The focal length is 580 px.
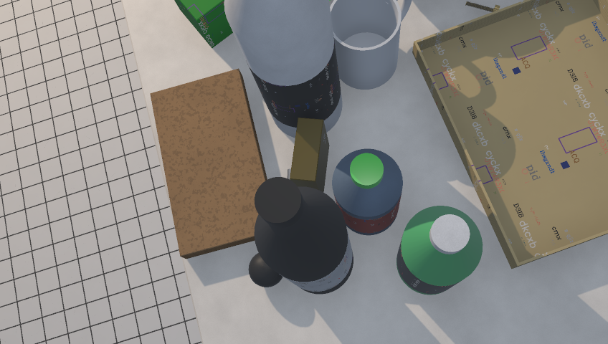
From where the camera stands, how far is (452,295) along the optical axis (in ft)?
2.063

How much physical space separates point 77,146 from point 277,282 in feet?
3.834

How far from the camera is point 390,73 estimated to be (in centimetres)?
69.1

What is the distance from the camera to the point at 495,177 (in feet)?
2.149

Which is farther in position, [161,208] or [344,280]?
[161,208]

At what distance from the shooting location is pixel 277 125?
703 millimetres

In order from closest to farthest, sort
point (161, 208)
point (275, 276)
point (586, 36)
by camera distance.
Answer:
point (275, 276), point (586, 36), point (161, 208)

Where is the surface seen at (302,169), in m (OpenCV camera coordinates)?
(-0.001, -0.003, 0.595)

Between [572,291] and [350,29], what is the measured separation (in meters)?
0.387

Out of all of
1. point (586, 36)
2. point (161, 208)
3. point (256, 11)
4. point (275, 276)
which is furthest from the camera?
point (161, 208)

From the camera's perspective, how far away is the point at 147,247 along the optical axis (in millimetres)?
1512

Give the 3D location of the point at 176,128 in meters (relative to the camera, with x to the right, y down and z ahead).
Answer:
(-0.153, -0.052, 0.694)

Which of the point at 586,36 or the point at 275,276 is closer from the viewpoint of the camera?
the point at 275,276

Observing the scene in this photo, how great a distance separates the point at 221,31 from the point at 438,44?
0.881 feet

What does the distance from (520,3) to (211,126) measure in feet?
1.283

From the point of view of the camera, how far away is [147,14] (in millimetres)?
769

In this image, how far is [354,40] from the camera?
720 millimetres

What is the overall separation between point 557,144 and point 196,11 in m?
0.441

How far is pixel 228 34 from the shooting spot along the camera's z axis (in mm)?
742

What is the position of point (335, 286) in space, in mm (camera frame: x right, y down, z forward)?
(34, 120, 611)

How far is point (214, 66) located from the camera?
2.419 feet

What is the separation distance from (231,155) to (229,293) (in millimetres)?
158
